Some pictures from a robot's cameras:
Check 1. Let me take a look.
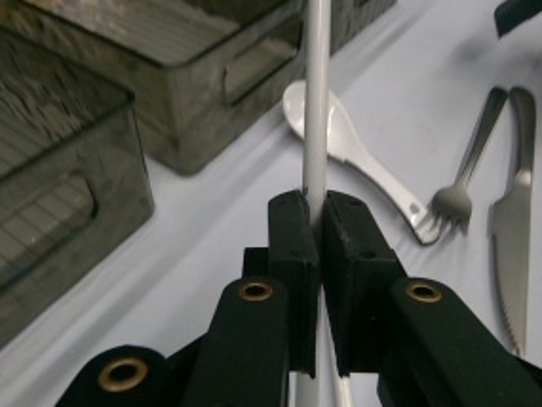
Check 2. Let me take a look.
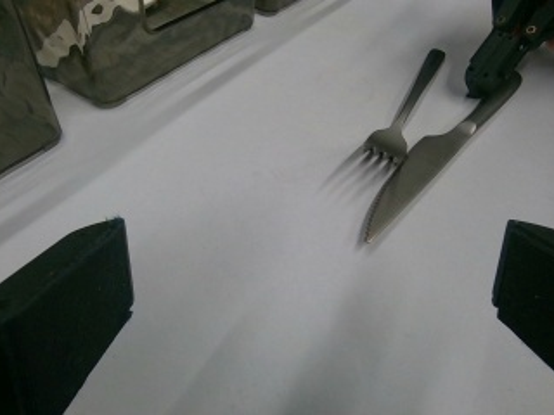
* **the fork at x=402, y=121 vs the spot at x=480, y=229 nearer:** The spot at x=480, y=229.
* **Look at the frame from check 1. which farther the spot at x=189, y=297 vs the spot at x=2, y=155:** The spot at x=2, y=155.
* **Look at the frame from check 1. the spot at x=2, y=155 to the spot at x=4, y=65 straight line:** 2.1 in.
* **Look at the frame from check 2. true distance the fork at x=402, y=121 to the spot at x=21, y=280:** 8.8 in.
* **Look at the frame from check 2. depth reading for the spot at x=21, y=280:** 2.5 in.
